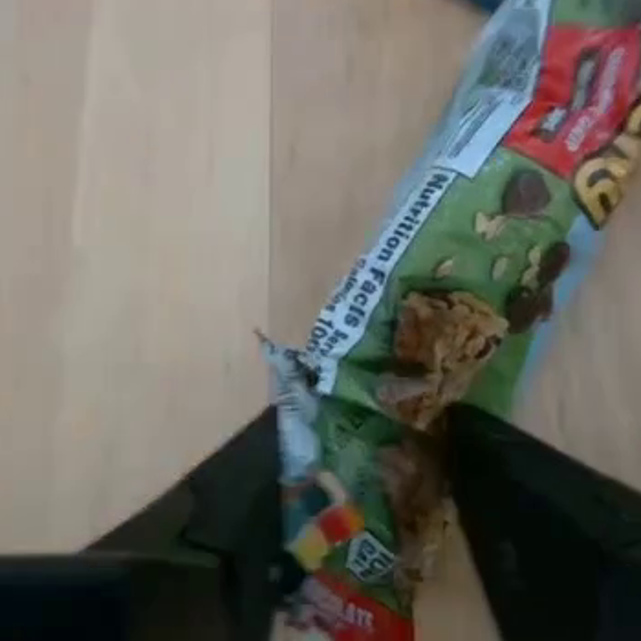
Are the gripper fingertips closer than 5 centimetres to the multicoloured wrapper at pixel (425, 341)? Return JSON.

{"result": true}

